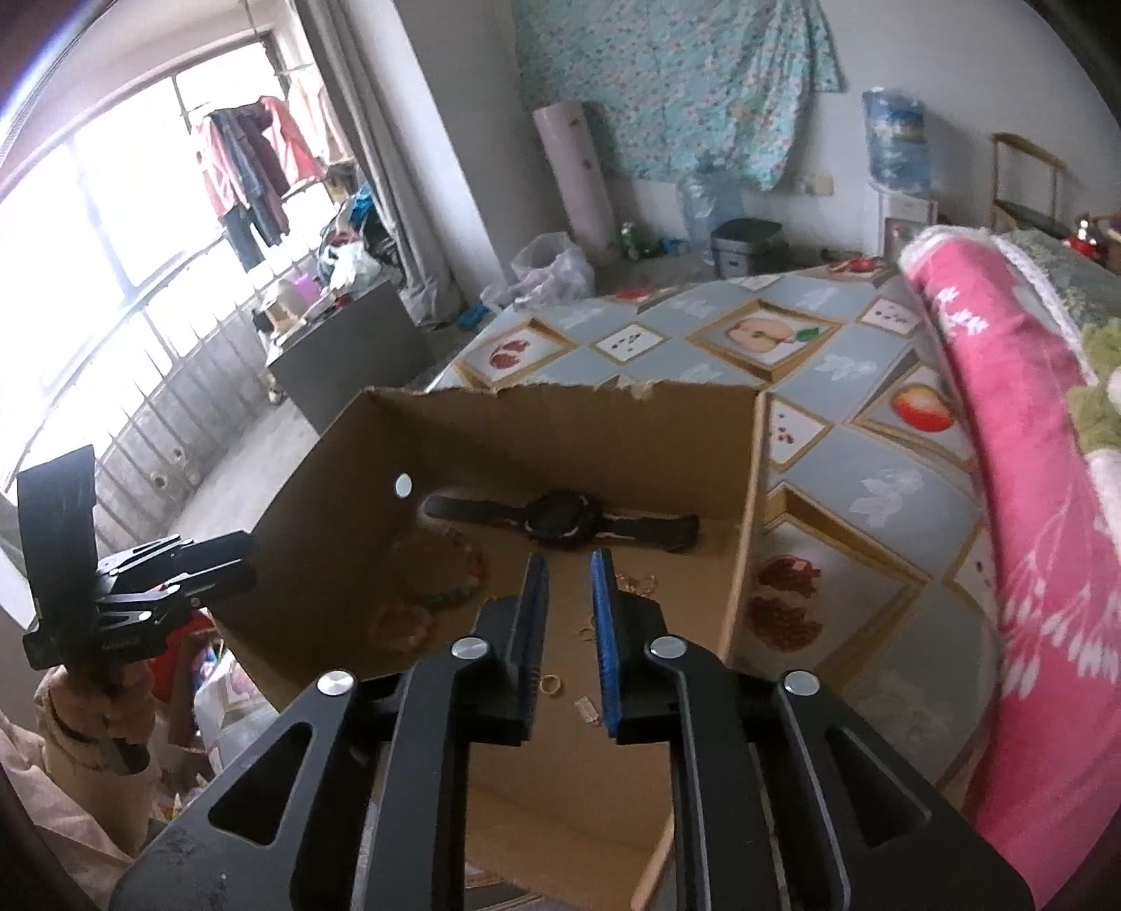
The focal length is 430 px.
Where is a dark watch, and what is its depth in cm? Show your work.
Location: (562, 517)
Edge pixels: (559, 547), (561, 490)
Apparent size = sqrt((561 - 559)**2 + (547 - 490)**2) = 57 px
True size ~ 4.1 cm
Distance from the camera = focal length * true size / apparent size = 430 * 4.1 / 57 = 30.9 cm
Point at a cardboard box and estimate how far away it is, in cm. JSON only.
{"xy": [566, 814], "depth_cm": 17.5}
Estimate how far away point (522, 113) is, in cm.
137.3
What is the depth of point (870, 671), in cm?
16.6
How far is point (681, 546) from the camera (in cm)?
26.6
